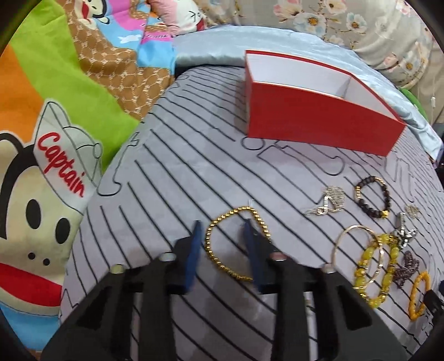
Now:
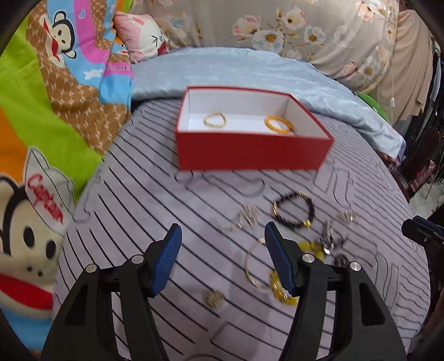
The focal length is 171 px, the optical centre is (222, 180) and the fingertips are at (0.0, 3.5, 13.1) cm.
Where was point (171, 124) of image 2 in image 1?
[227, 88]
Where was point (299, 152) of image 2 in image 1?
[373, 132]
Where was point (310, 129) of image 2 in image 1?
[380, 109]
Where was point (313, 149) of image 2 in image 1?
[386, 131]
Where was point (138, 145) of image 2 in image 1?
[189, 106]
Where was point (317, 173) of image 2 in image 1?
[386, 160]
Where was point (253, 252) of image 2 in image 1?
[340, 243]
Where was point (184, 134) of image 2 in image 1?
[261, 85]
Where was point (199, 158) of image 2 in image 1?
[274, 121]
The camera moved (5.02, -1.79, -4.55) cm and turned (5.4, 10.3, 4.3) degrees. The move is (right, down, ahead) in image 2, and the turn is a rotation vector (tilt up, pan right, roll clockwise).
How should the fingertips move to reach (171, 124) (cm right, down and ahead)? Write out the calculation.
Same point in image 1: (227, 88)
Lens distortion: too large to triangulate
Estimated depth ≈ 31.2 cm
Right of the camera ≈ -9.8 cm
Down from the camera ≈ -11.0 cm
Offset = (right, down, depth) − fingertips = (-9.8, -11.0, 31.2) − (0.0, 3.5, 13.1) = (-9.8, -14.5, 18.1) cm
If I closed now, would that point be between the fingertips? no
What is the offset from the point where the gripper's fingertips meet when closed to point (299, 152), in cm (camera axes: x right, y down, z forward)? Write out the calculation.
Same point in image 1: (373, 132)
Lens distortion: too large to triangulate
Estimated depth ≈ 22.2 cm
Right of the camera ≈ 10.9 cm
Down from the camera ≈ -4.0 cm
Offset = (right, down, depth) − fingertips = (10.9, -4.0, 22.2) − (0.0, 3.5, 13.1) = (10.9, -7.5, 9.1) cm
If I closed now, would that point be between the fingertips? no
